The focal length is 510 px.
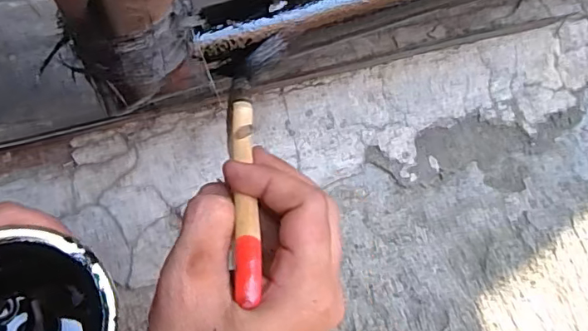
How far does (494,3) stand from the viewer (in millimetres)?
511

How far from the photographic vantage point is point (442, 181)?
0.480 m

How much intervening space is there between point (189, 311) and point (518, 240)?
38.7 centimetres

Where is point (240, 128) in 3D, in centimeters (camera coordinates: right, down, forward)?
(-2.7, -1.9, 26.0)

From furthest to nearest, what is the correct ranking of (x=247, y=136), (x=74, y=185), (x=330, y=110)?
(x=330, y=110) > (x=74, y=185) > (x=247, y=136)

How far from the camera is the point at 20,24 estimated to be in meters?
0.459

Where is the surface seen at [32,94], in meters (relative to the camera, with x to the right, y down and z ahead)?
(-0.217, -0.059, 0.423)

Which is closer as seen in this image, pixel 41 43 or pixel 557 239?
pixel 41 43

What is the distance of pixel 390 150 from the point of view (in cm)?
46.9

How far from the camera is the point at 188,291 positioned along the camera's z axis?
0.197 metres

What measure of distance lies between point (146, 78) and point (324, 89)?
21.4 cm

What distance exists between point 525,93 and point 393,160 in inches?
6.10

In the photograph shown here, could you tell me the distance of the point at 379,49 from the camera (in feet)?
1.523

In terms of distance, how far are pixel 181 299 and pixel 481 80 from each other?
39.4cm

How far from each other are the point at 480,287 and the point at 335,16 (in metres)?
0.296

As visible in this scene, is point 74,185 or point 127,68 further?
point 74,185

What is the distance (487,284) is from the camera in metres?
0.477

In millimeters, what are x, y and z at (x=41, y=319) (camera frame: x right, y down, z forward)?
(-178, 109, 360)

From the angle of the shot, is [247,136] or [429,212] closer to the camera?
[247,136]

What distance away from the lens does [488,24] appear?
49.2cm

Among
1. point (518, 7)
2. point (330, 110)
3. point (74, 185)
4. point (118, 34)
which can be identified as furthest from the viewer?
point (518, 7)

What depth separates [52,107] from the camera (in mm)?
422

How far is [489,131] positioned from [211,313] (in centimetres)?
38.1
